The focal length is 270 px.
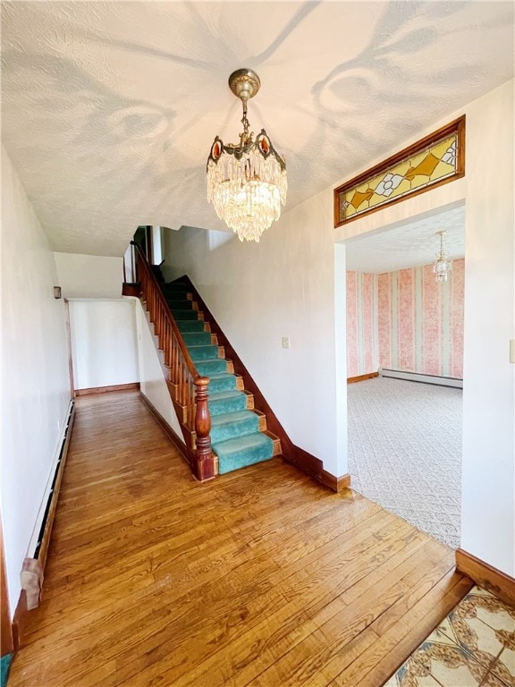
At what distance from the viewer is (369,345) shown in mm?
6719

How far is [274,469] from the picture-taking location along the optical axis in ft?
9.15

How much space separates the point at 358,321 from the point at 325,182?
4736 mm

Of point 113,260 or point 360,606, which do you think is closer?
point 360,606

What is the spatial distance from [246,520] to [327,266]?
2124mm

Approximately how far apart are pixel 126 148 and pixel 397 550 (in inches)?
119

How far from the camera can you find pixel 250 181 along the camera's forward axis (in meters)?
1.19

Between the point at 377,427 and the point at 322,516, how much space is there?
204cm

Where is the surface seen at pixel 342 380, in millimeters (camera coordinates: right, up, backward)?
(731, -317, -2342)

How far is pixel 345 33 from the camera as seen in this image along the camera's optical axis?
1.03 meters

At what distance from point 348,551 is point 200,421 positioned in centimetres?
153

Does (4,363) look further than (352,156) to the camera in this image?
No

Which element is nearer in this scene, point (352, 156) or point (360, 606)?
point (360, 606)

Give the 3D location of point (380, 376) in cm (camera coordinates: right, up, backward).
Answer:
(309, -82, -688)

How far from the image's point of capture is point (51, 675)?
1.15 metres

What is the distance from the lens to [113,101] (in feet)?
4.28

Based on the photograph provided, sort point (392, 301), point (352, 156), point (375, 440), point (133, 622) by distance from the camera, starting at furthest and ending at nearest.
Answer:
point (392, 301), point (375, 440), point (352, 156), point (133, 622)

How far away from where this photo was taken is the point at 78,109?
53.1 inches

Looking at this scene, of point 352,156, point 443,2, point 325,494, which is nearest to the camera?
point 443,2

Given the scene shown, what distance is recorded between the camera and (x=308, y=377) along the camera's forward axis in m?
2.61

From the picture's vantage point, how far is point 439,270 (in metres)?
4.04

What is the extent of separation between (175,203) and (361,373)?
18.5 ft

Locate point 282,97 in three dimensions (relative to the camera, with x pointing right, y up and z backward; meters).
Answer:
(0.12, 1.18, -1.32)
